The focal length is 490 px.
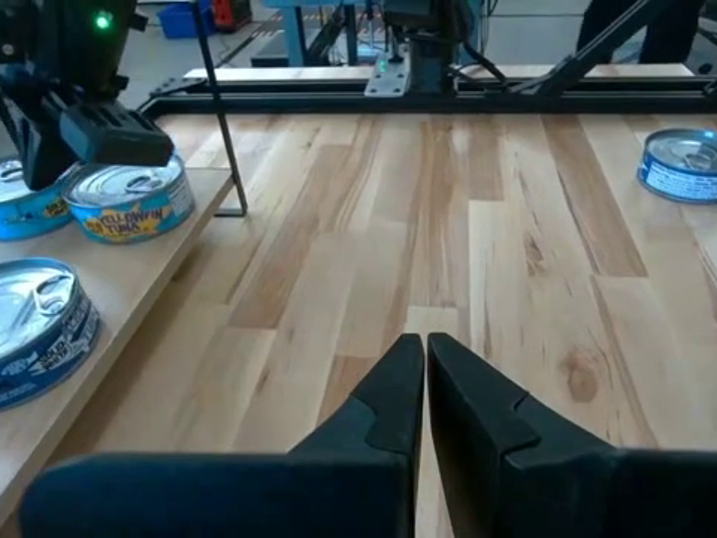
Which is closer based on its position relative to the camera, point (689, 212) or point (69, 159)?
point (69, 159)

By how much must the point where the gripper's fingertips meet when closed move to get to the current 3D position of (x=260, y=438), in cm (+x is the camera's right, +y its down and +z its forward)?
(-7.1, 7.5, 16.5)

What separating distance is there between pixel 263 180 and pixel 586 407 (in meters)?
0.372

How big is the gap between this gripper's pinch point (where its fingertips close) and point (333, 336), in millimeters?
224

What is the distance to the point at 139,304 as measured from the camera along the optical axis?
306mm

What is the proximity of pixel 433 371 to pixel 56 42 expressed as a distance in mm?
314

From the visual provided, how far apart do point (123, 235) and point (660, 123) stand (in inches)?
22.43

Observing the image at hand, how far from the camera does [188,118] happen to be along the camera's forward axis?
650mm

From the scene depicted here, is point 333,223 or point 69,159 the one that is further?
point 333,223

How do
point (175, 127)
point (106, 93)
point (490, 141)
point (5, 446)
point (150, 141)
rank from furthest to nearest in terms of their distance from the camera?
1. point (175, 127)
2. point (490, 141)
3. point (106, 93)
4. point (150, 141)
5. point (5, 446)

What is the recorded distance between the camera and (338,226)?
43.1 cm

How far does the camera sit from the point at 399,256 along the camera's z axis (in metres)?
0.391

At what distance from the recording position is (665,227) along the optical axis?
389 millimetres

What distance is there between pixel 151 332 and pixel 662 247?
39.3cm

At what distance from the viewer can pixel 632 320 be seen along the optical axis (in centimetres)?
31.6

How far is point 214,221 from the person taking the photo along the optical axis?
1.481 feet

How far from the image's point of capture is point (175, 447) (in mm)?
275

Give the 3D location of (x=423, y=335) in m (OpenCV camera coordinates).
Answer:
(0.044, 0.045, 0.323)

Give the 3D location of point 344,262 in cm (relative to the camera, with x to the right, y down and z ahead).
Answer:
(-1.1, -0.5, 39.0)

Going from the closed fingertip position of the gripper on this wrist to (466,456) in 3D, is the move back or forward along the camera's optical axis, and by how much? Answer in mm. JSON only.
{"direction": "back", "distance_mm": 36}

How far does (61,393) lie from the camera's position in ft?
0.837

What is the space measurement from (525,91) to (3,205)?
0.536 metres

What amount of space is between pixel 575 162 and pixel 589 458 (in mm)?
507

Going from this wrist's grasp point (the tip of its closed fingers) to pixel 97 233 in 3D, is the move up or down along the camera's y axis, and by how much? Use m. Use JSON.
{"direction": "up", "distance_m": 0.045}

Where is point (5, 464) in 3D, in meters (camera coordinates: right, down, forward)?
(-0.161, 0.089, 0.226)

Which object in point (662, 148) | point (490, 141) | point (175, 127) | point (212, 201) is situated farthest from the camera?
point (175, 127)

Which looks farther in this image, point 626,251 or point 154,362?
point 626,251
